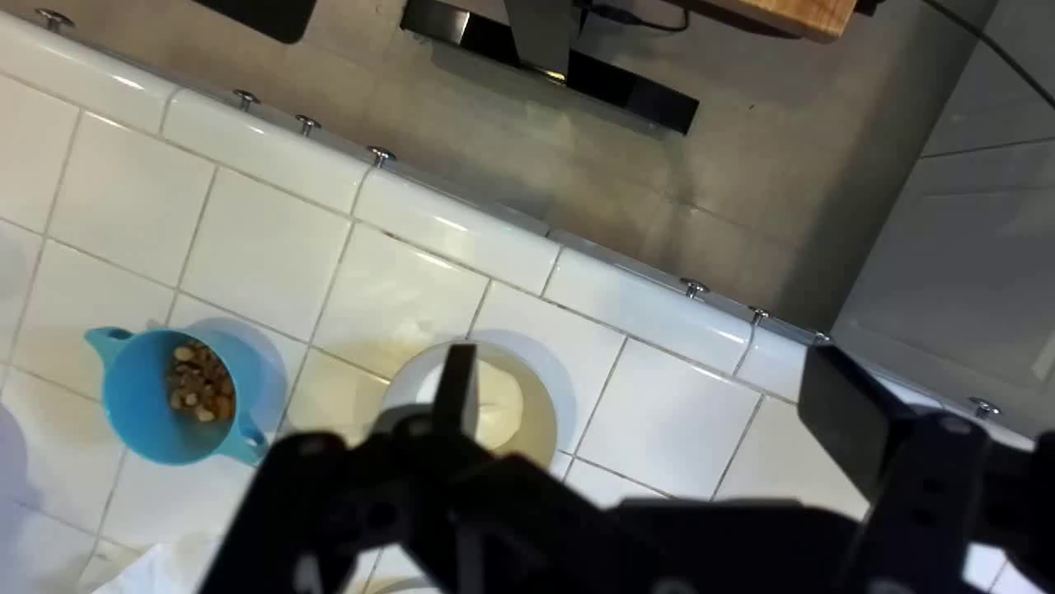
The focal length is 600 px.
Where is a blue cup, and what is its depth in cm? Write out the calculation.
Position in the image: (162, 434)
Endpoints: (175, 464), (176, 330)
Apparent size = √((176 - 175)² + (464 - 330)²) = 134 px
True size ≈ 9.5 cm
Depth = focal length × true size / apparent size = 600 × 9.5 / 134 = 42.5 cm
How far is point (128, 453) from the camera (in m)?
0.496
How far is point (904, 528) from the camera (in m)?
0.081
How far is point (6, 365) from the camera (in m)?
0.488
